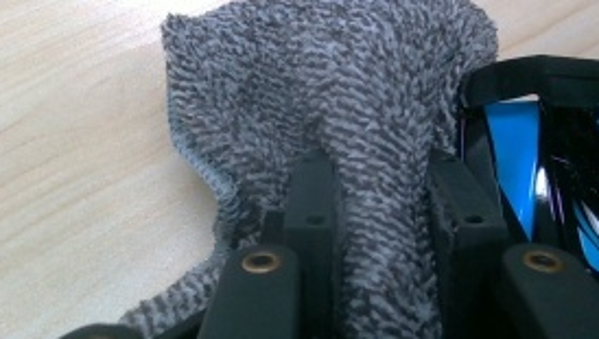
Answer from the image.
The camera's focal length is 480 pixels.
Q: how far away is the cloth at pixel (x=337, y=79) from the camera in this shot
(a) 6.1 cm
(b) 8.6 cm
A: (b) 8.6 cm
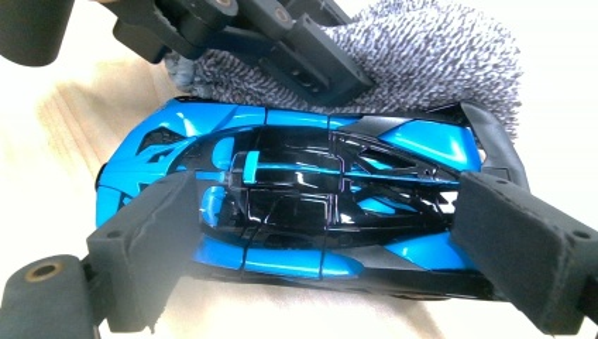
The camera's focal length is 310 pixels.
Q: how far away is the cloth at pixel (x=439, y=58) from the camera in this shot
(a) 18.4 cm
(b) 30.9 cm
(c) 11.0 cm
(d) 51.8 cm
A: (c) 11.0 cm
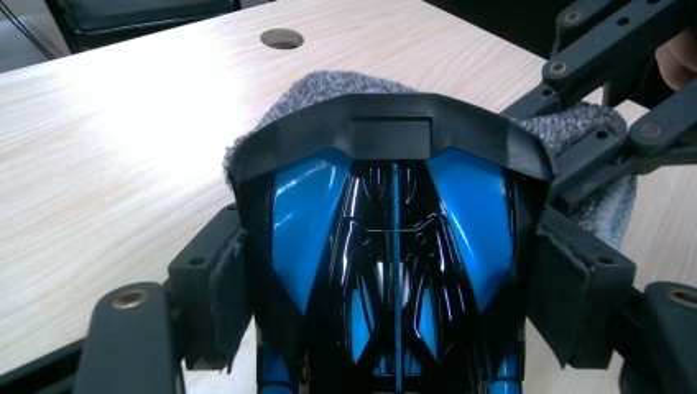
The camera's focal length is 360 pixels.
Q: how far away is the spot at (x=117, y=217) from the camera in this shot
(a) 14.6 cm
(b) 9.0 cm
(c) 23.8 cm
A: (c) 23.8 cm
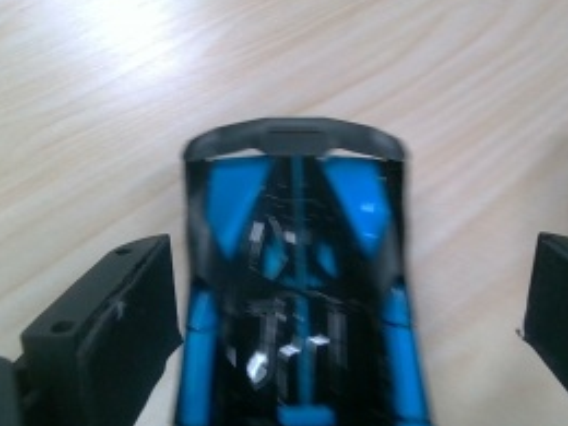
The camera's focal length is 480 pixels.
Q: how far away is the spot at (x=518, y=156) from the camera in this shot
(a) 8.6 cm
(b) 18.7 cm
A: (b) 18.7 cm
